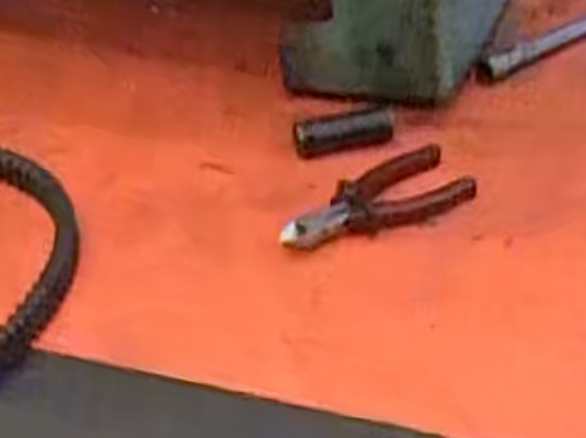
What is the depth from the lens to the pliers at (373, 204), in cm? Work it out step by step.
Edges: (282, 247), (475, 177)
Actual size across the view ≈ 15.3 cm
Size in the image = √((475 - 282)² + (247 - 177)²) = 205 px
Focal length ≈ 1160 px
Depth = focal length · actual size / size in the image = 1160 · 15.3 / 205 = 86.6 cm
